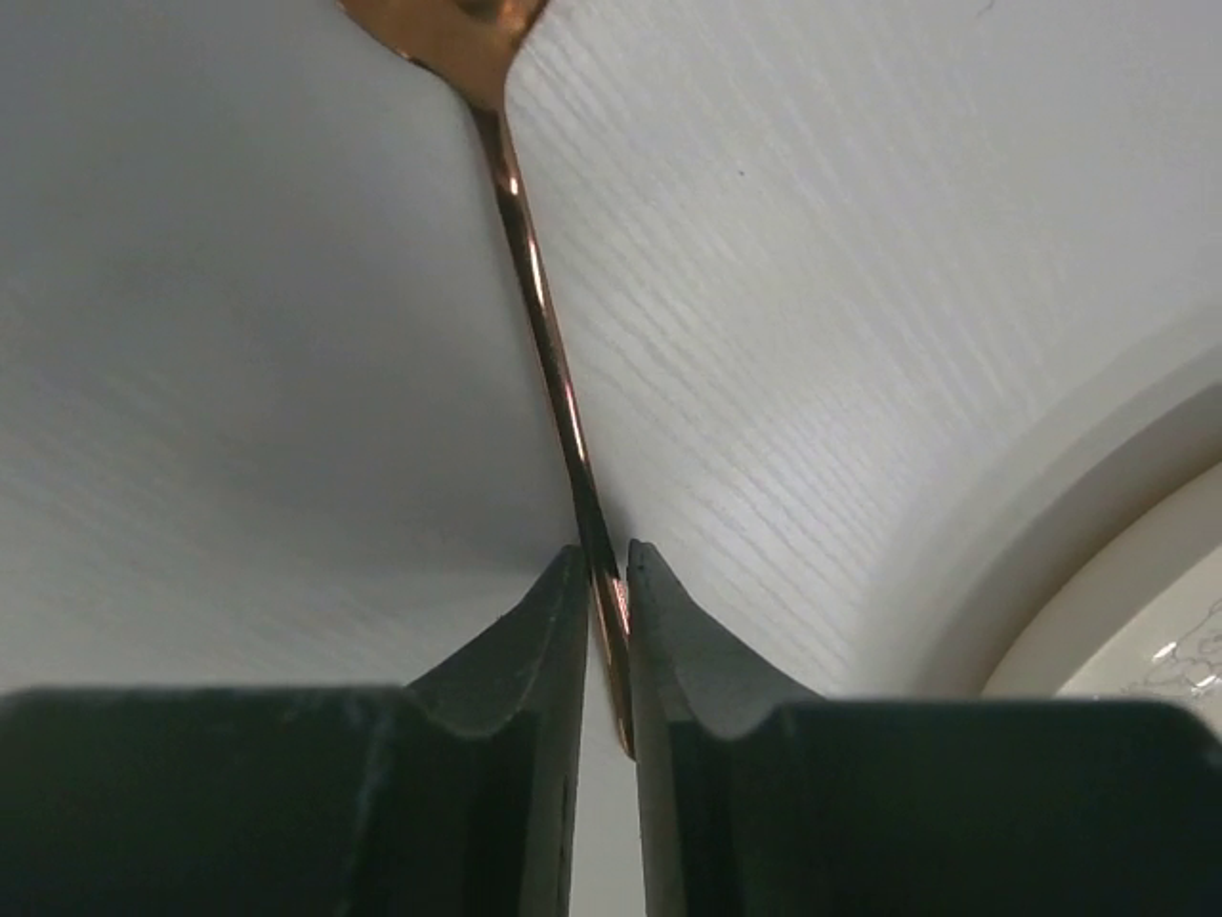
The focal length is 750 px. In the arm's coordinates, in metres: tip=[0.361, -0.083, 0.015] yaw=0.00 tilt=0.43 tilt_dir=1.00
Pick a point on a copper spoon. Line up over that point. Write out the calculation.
Copper spoon: pixel (464, 39)
Where the gripper would land: (604, 551)
Error right in the picture ~ -0.019 m
Error up in the picture ~ 0.091 m
Picture right, in the arm's axes = (cos(yaw), sin(yaw)) = (cos(0.00), sin(0.00)) = (1.000, 0.000)
Picture up, in the arm's axes = (-sin(yaw), cos(yaw)) = (0.000, 1.000)
Move = error right * picture right + error up * picture up = -0.019 * (1.000, 0.000) + 0.091 * (0.000, 1.000) = (-0.019, 0.091) m
Goal = tip + move = (0.361, -0.083) + (-0.019, 0.091) = (0.342, 0.008) m
Length of the move = sqrt((-0.019)**2 + 0.091**2) = 0.093 m
Lined up to begin with (within 0.02 m)? 0.093 >= 0.02, so no
